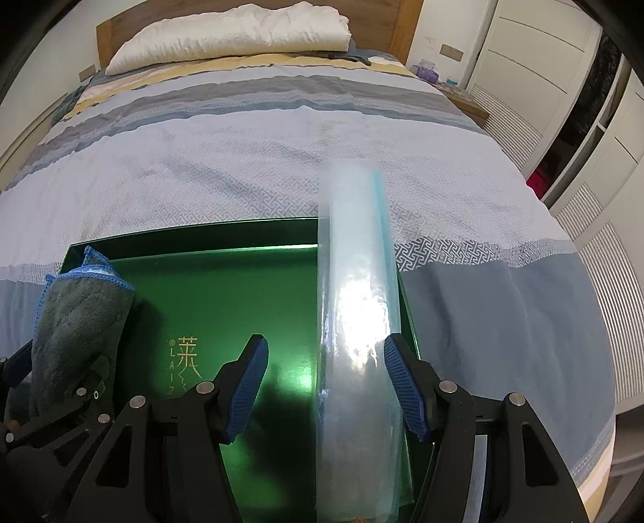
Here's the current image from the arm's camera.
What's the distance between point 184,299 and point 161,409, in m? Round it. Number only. 0.14
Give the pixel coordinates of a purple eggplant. not in view
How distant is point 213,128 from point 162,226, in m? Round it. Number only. 0.22
